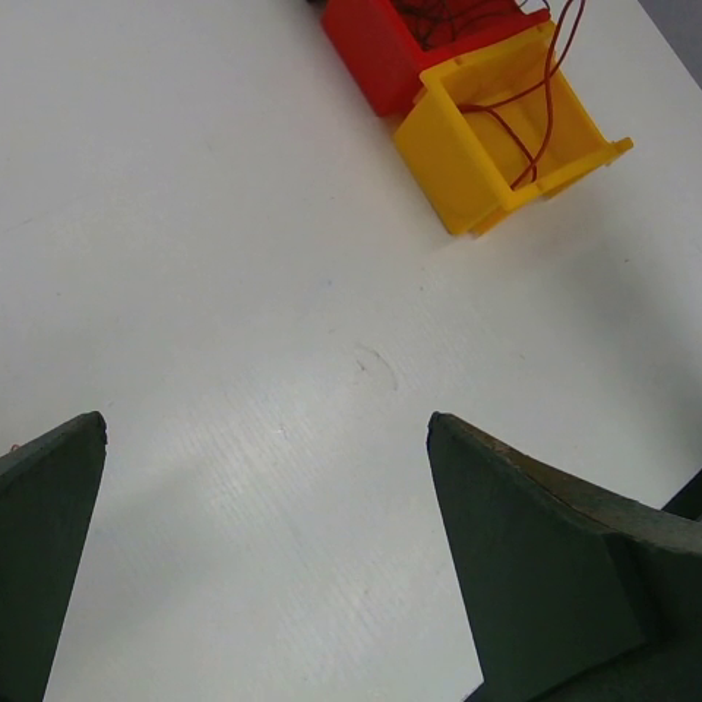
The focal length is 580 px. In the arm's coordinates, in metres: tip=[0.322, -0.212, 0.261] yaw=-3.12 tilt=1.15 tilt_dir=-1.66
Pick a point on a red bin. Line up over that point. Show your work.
Red bin: at (386, 44)
Where the gripper would land: (181, 476)
Gap right in the image ~ 0.136 m
Gap up in the image ~ 0.317 m
Image right, in the arm's axes = (cos(yaw), sin(yaw)) = (cos(-3.12), sin(-3.12)) = (-1.000, -0.022)
Image up, in the arm's axes = (-sin(yaw), cos(yaw)) = (0.022, -1.000)
Move = gap right * image right + gap up * image up = 0.136 * (-1.000, -0.022) + 0.317 * (0.022, -1.000) = (-0.129, -0.320) m
New position = tip + move = (0.322, -0.212) + (-0.129, -0.320) = (0.193, -0.532) m
Distance to move = sqrt((-0.129)**2 + (-0.320)**2) = 0.345 m
Lined up before the move (within 0.02 m)? 0.345 >= 0.02, so no
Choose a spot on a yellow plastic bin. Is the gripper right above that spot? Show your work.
Yellow plastic bin: at (464, 160)
Where the gripper would land: (181, 476)
Gap right in the image ~ 0.194 m
Gap up in the image ~ 0.230 m
Image right, in the arm's axes = (cos(yaw), sin(yaw)) = (cos(-3.12), sin(-3.12)) = (-1.000, -0.022)
Image up, in the arm's axes = (-sin(yaw), cos(yaw)) = (0.022, -1.000)
Move = gap right * image right + gap up * image up = 0.194 * (-1.000, -0.022) + 0.230 * (0.022, -1.000) = (-0.189, -0.234) m
New position = tip + move = (0.322, -0.212) + (-0.189, -0.234) = (0.133, -0.446) m
Distance to move = sqrt((-0.189)**2 + (-0.234)**2) = 0.301 m
Lined up (within 0.02 m)? 0.301 >= 0.02, so no
